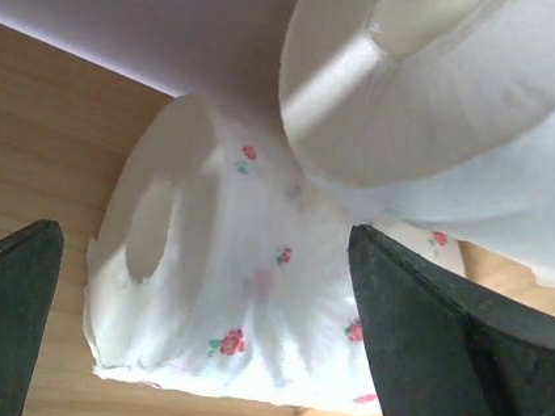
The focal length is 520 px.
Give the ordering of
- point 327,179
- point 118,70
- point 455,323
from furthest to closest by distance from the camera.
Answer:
point 118,70 → point 327,179 → point 455,323

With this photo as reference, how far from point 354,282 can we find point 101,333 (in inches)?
4.02

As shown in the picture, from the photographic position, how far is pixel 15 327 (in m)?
0.113

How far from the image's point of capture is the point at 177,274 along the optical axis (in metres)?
0.159

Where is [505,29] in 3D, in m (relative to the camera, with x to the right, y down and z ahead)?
(0.045, -0.036, 0.105)

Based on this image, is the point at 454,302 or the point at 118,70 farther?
the point at 118,70

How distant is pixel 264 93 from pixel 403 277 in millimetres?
258

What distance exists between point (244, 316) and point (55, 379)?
98 millimetres

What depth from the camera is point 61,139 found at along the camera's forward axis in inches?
9.92

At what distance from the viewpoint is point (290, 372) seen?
16.2cm

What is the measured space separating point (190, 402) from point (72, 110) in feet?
0.524

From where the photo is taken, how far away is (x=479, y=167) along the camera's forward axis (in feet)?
0.345

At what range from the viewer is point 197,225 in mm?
157

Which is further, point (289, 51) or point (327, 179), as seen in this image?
point (289, 51)

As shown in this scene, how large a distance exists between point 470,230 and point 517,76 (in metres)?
0.041

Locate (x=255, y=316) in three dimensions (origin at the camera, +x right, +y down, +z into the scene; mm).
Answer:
(-7, 32, 153)

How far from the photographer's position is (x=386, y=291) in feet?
0.384

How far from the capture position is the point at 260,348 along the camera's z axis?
15.5 cm

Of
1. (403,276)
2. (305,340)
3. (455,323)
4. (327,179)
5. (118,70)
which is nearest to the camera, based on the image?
(455,323)

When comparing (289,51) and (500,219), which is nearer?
(500,219)

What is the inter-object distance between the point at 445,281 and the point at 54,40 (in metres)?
0.269

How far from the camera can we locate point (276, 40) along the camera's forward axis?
0.308 m

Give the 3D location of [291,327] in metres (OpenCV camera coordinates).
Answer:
(0.004, 0.036, 0.159)
